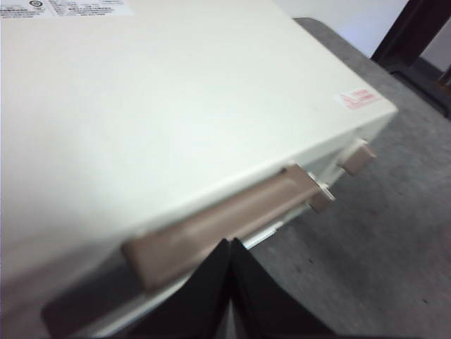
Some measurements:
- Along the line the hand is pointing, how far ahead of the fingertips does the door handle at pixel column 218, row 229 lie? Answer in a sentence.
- The gripper's remaining advance to be level with the door handle at pixel column 218, row 229 is 5.1 cm.
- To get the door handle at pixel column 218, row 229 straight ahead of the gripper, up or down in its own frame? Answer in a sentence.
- To aim directly at the door handle at pixel column 218, row 229, the end effector must shift, in its own frame, down.
